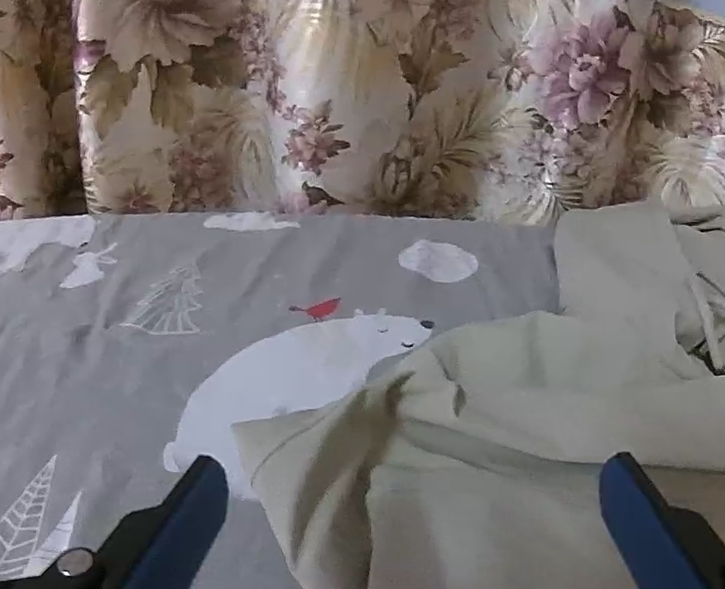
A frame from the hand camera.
When you look at this photo, can you tell me which of the two, pixel (708, 52) or pixel (474, 561), is positioned farther away from the camera that took it?
pixel (708, 52)
Depth of pixel (110, 327) from the viewer (centimeters)? A rough figure will do. Number only.
29
Checking: how far is pixel (525, 557) from my camera right now (centimeters)? A rough figure will do. Number only.
15
How far is pixel (578, 584) from me, looking through this camera (centimeters)? A rough figure will do. Number only.
14
